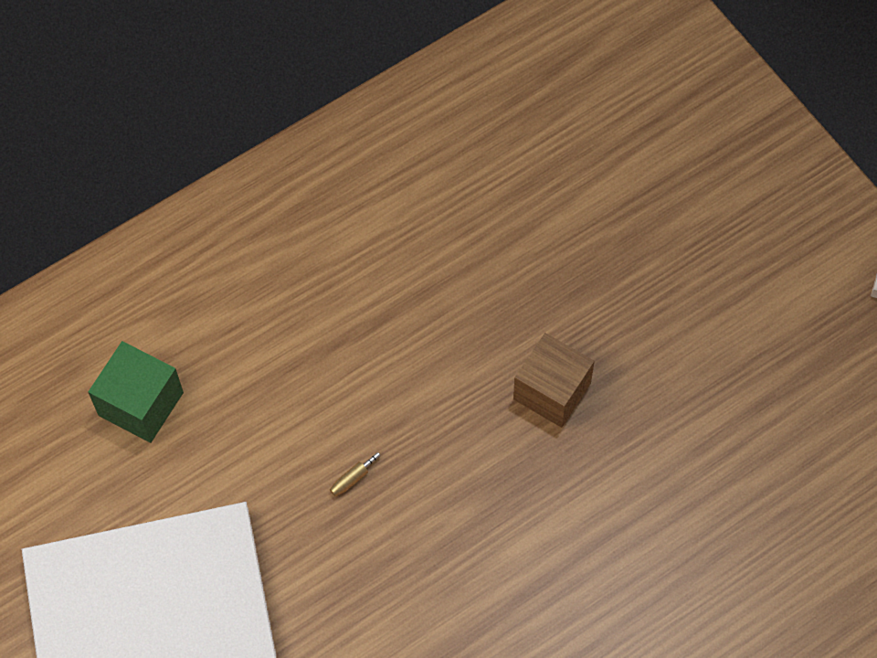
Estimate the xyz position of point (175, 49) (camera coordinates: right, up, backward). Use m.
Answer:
(-0.301, 0.320, -2.266)

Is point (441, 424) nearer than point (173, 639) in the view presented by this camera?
No

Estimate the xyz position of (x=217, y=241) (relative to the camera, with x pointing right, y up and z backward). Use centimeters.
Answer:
(-15.5, 6.1, -139.3)

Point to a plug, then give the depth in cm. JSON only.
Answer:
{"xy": [352, 476], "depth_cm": 130.9}

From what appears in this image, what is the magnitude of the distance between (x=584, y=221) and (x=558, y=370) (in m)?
0.14

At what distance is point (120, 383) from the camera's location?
1.30 metres

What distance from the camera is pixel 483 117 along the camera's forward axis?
1.43 metres

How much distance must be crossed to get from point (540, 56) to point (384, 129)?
13.0cm

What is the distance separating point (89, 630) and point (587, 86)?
52.9cm

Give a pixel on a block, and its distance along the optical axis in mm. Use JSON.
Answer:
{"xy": [553, 379], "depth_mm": 1305}

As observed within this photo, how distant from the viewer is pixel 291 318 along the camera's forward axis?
1368 mm

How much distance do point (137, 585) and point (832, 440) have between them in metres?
0.47

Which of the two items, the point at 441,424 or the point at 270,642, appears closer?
the point at 270,642

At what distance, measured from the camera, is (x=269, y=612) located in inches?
50.41

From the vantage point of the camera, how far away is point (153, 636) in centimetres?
125.4

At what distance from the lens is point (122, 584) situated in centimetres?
126.8

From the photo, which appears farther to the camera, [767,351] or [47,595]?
[767,351]

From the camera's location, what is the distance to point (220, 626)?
1256 mm

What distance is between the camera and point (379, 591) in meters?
1.29
